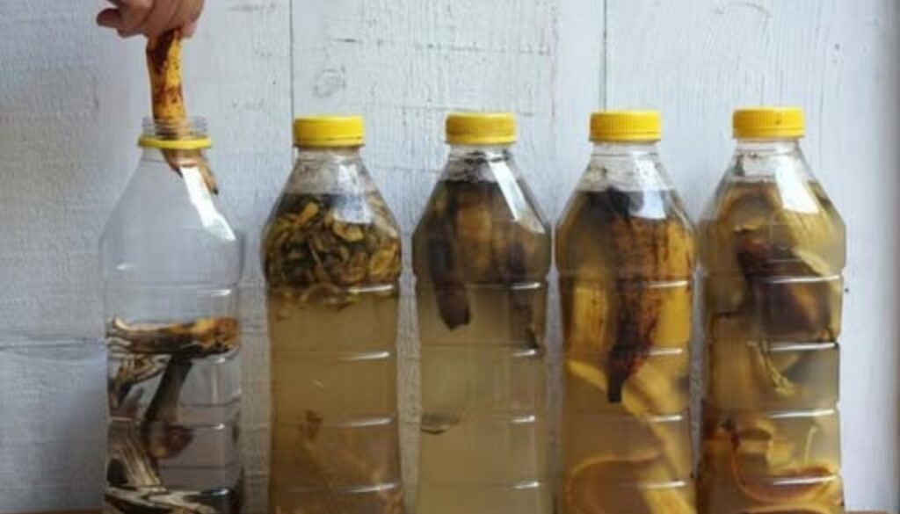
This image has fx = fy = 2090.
The screw-on bottle cap near (767, 123) — real length?
A. 4.1cm
B. 8.9cm

A

How long is the yellow bottle cap near (481, 127), measured along its longest visible side?
A. 5.5cm
B. 3.9cm

B

What is the distance between the camera and the banana peel near (173, 104)?
A. 1221.7cm
B. 259.2cm
C. 562.8cm
D. 119.4cm

D

